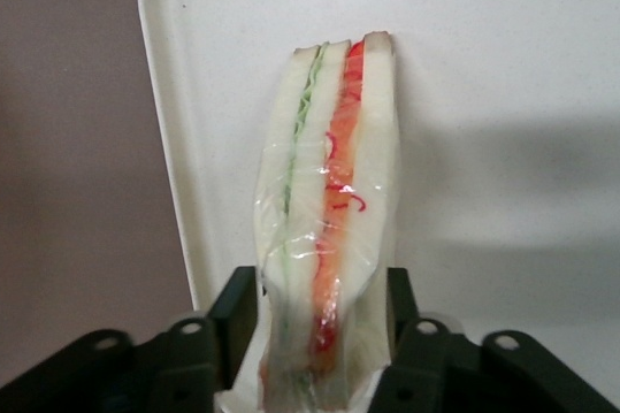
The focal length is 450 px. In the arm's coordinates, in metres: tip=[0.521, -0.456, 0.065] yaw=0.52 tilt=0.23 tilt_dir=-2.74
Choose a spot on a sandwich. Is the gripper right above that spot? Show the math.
Sandwich: pixel (330, 185)
Going straight down, the gripper lands at: (323, 288)
Offset right in the image: about 0.005 m
Offset up in the image: about 0.040 m
Image right, in the arm's axes = (cos(yaw), sin(yaw)) = (cos(0.52), sin(0.52)) = (0.868, 0.497)
Image up, in the arm's axes = (-sin(yaw), cos(yaw)) = (-0.497, 0.868)
Move = offset right * image right + offset up * image up = 0.005 * (0.868, 0.497) + 0.040 * (-0.497, 0.868) = (-0.016, 0.037) m
Goal = tip + move = (0.521, -0.456) + (-0.016, 0.037) = (0.505, -0.419) m
Length of the move = sqrt((-0.016)^2 + 0.037^2) = 0.040 m
Lined up (within 0.02 m)? 0.040 >= 0.02, so no
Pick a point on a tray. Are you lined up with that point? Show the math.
Tray: pixel (560, 37)
Going straight down, the gripper lands at: (323, 288)
Offset right in the image: about 0.089 m
Offset up in the image: about 0.092 m
Image right, in the arm's axes = (cos(yaw), sin(yaw)) = (cos(0.52), sin(0.52)) = (0.868, 0.497)
Image up, in the arm's axes = (-sin(yaw), cos(yaw)) = (-0.497, 0.868)
Move = offset right * image right + offset up * image up = 0.089 * (0.868, 0.497) + 0.092 * (-0.497, 0.868) = (0.032, 0.124) m
Goal = tip + move = (0.521, -0.456) + (0.032, 0.124) = (0.553, -0.332) m
Length of the move = sqrt(0.032^2 + 0.124^2) = 0.128 m
Lined up (within 0.02 m)? 0.128 >= 0.02, so no
